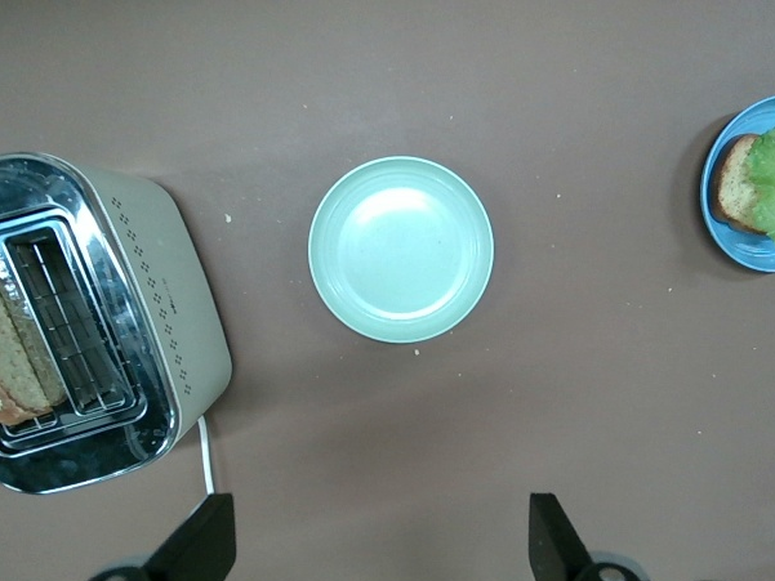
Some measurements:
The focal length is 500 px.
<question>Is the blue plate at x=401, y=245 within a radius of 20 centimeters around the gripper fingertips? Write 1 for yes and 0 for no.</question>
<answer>0</answer>
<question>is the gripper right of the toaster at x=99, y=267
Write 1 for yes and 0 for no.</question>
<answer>1</answer>
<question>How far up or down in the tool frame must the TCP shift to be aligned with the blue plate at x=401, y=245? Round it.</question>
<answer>Move the gripper 4 inches up.</answer>
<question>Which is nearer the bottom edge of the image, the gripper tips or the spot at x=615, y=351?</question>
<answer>The gripper tips are nearer the bottom of the image than the spot at x=615, y=351.</answer>
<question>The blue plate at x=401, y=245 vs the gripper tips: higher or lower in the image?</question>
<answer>In the image, the blue plate at x=401, y=245 appears higher than the gripper tips.</answer>
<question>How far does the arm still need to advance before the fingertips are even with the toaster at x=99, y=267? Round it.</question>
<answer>The toaster at x=99, y=267: 8 inches.</answer>
